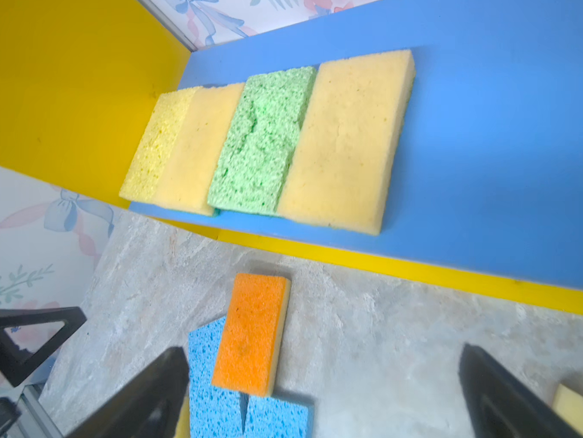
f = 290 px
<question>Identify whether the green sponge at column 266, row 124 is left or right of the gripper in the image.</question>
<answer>left</answer>
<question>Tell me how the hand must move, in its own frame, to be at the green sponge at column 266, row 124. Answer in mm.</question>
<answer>left by 43, up by 32, forward by 169</answer>
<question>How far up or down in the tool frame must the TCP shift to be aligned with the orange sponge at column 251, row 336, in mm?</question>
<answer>down by 189</answer>
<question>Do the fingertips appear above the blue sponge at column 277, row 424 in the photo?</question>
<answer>Yes.</answer>
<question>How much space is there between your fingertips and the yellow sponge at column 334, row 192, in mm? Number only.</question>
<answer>98</answer>
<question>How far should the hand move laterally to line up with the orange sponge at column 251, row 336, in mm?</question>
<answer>left by 77</answer>
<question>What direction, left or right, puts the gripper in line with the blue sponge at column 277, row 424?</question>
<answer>left</answer>
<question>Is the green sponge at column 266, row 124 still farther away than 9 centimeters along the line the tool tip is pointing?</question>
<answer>Yes.</answer>
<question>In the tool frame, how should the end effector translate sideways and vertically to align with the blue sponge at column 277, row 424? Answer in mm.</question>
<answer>left by 44, down by 239</answer>
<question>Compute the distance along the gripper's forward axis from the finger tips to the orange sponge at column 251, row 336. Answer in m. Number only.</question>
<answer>0.164</answer>
